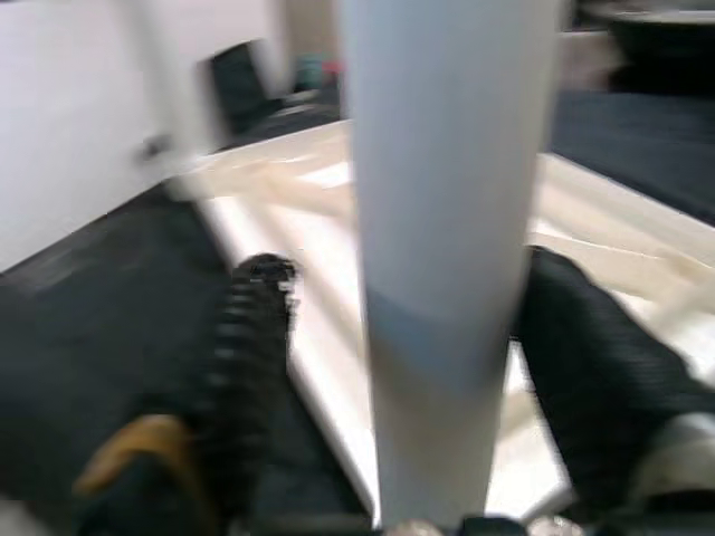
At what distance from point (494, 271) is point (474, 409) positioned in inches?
1.30

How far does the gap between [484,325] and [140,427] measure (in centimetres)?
5.8

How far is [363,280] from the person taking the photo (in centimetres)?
8.8

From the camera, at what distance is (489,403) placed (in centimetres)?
9.4

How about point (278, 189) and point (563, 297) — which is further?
point (278, 189)

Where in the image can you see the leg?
[448, 223]

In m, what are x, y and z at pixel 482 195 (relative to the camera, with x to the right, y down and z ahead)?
(0.019, -0.011, 0.071)

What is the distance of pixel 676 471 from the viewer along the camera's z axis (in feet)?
0.200

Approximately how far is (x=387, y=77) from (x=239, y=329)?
47 mm

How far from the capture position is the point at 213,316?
81 mm

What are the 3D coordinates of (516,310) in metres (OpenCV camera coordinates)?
(0.030, 0.009, 0.084)

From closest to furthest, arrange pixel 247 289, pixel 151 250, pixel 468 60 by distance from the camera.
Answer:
pixel 468 60, pixel 247 289, pixel 151 250

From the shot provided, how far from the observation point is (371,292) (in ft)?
0.287

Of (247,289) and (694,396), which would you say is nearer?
(694,396)

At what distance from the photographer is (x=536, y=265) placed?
0.087 m

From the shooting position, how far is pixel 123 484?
2.38 inches

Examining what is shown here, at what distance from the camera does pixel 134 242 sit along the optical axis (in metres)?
0.407

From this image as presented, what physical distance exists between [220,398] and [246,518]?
0.057 ft
